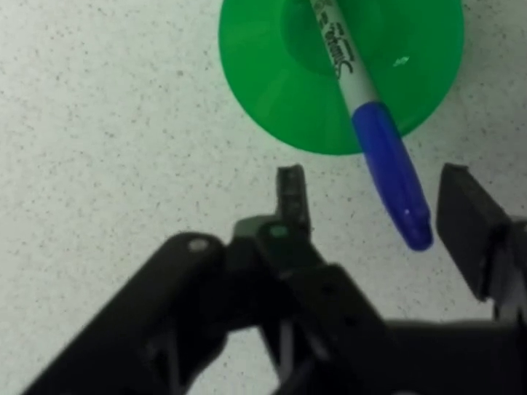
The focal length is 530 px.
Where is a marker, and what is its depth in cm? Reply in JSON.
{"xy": [394, 174], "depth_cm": 15.0}
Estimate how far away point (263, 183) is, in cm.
27.1
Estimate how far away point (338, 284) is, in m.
0.098
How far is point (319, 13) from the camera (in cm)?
21.0
